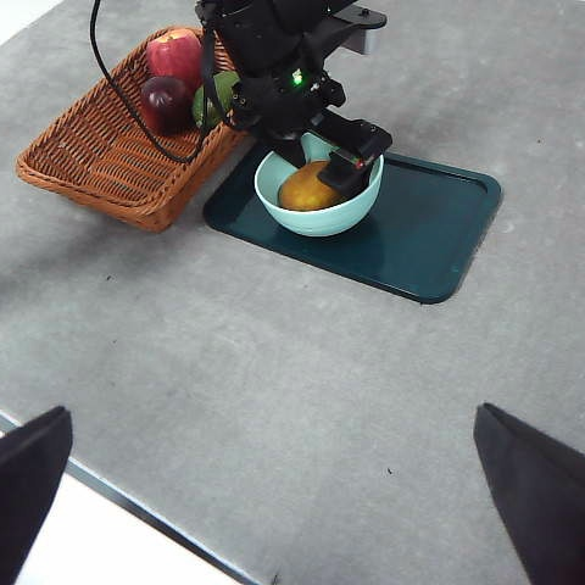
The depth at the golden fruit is 51cm.
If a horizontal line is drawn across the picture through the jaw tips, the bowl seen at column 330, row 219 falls above it.
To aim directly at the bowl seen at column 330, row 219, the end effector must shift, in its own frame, down.
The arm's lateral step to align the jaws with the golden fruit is 3cm right.
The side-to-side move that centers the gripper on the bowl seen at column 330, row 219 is 5cm right.
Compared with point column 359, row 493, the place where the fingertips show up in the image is higher.
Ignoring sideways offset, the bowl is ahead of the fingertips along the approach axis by 37cm.
